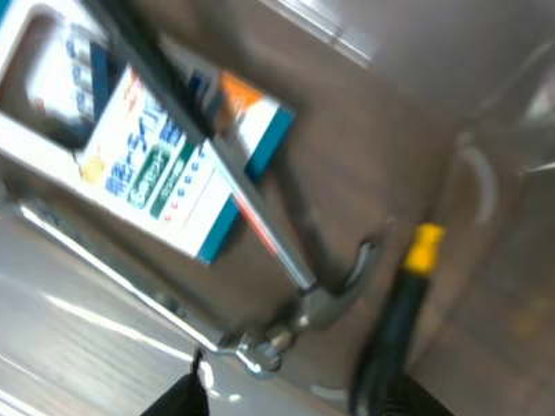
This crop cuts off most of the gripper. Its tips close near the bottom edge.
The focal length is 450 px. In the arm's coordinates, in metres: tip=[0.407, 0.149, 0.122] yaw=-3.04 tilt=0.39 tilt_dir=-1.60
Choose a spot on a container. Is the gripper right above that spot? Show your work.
Container: pixel (529, 94)
Where the gripper would land: (281, 303)
Offset right in the image ~ 0.122 m
Offset up in the image ~ 0.105 m
Image right, in the arm's axes = (cos(yaw), sin(yaw)) = (cos(-3.04), sin(-3.04)) = (-0.995, -0.101)
Image up, in the arm's axes = (-sin(yaw), cos(yaw)) = (0.101, -0.995)
Move = offset right * image right + offset up * image up = 0.122 * (-0.995, -0.101) + 0.105 * (0.101, -0.995) = (-0.111, -0.117) m
Goal = tip + move = (0.407, 0.149) + (-0.111, -0.117) = (0.296, 0.032) m
Length of the move = sqrt((-0.111)**2 + (-0.117)**2) = 0.161 m
Lined up (within 0.02 m)? 0.161 >= 0.02, so no
